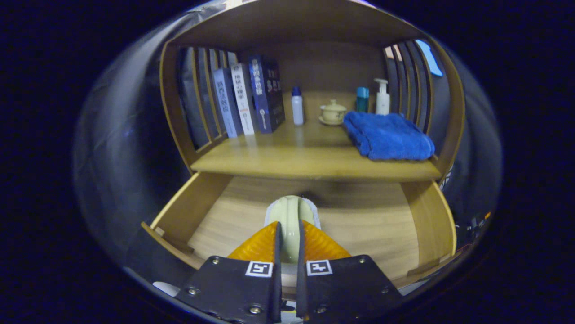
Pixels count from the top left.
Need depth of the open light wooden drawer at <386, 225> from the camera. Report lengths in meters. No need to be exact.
~0.24 m.
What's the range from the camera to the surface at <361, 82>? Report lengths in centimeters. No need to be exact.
~38 cm.
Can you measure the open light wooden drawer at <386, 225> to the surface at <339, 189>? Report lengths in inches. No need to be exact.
~6 in.
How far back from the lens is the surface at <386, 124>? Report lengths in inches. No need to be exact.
~10 in.
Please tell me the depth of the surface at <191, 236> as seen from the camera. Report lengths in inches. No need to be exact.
~10 in.
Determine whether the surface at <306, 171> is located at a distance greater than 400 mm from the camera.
No.
